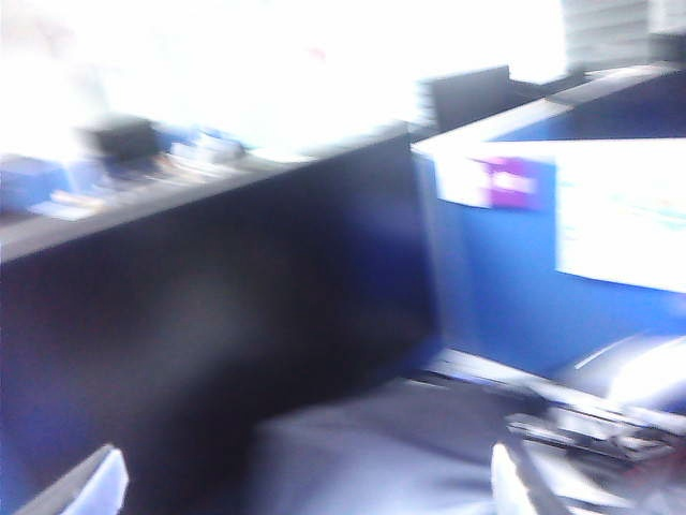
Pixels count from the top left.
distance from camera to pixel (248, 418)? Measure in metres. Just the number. 0.584
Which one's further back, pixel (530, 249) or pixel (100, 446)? pixel (530, 249)
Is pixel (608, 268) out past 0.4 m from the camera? yes
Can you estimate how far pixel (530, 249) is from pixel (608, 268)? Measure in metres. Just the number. 0.137
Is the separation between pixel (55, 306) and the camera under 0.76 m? yes
